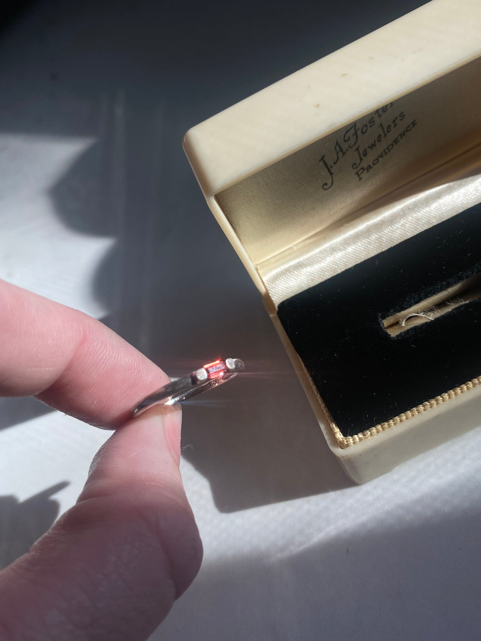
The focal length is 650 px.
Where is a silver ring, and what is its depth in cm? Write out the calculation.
Position in the image: (192, 384)
Endpoints: (133, 411), (242, 362)
Size in the image = √((242 - 133)² + (411 - 362)²) = 120 px
True size ≈ 1.9 cm
Depth = focal length · true size / size in the image = 650 · 1.9 / 120 = 10.3 cm
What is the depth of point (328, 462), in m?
0.13
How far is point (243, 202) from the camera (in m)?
0.12
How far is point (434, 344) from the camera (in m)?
0.12
